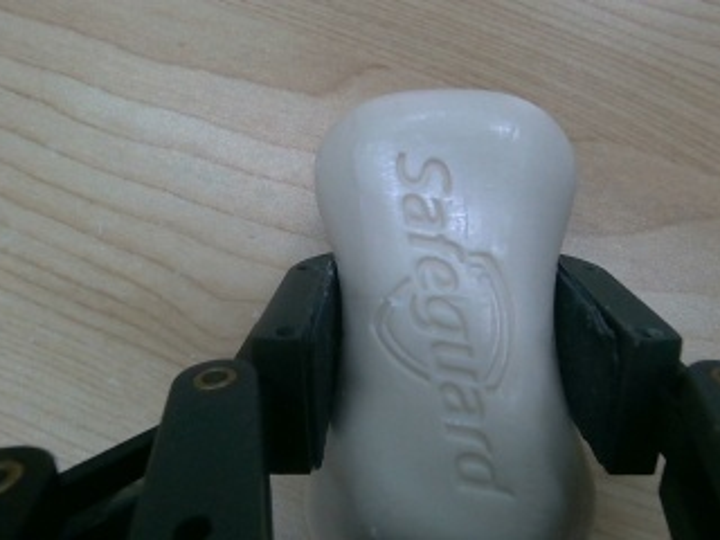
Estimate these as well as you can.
> If I'm looking through this camera, how far away is the spot at (235, 370), in cm? Tell me briefly.
Estimated at 6.9 cm.
> I'd like the distance from the camera to the spot at (228, 475). Measure in cm. Answer in a sentence.
The depth is 5.2 cm.
> Can you tell if the spot at (448, 460) is closer to the camera than the spot at (680, 30)?
Yes
> Tell me if the spot at (160, 484) is farther away than the spot at (473, 383).
No
> Depth estimate for the spot at (433, 500), please. Measure in cm. Tell me briefly.
7.5 cm from the camera.
